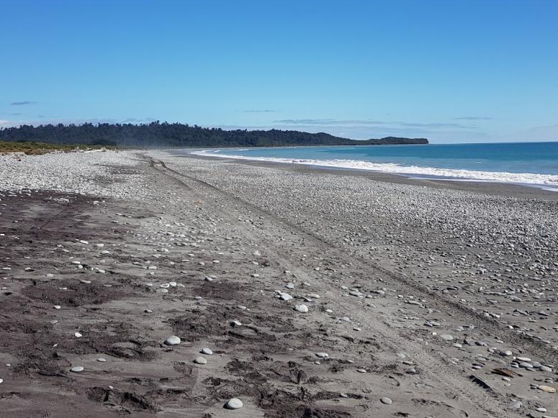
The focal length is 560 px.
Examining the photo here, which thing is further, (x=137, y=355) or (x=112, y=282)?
(x=112, y=282)

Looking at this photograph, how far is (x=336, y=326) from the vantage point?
7402mm

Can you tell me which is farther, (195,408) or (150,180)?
(150,180)

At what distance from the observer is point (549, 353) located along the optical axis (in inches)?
272

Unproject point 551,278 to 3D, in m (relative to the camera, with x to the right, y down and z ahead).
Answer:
(5.23, 1.32, 10.90)

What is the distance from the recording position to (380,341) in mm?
6944

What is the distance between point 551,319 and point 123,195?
1715 centimetres

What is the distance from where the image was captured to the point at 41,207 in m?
16.5

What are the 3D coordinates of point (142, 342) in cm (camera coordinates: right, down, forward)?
(-151, 148, 621)

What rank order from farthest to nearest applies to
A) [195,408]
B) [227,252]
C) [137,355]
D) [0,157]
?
[0,157] → [227,252] → [137,355] → [195,408]

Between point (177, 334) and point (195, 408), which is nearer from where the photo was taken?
point (195, 408)

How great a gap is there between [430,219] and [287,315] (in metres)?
11.7

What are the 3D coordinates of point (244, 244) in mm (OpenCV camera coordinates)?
(-817, 821, 13064)

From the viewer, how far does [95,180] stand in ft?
96.3

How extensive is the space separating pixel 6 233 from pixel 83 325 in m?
6.31

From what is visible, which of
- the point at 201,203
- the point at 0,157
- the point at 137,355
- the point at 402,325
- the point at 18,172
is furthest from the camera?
the point at 0,157

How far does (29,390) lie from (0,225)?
9055 millimetres

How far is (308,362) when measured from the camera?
6.05 metres

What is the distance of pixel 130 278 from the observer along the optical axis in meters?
8.88

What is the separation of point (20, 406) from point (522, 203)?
23628 mm

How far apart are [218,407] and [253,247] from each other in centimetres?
793

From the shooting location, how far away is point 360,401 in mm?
5197

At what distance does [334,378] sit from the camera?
5679 millimetres
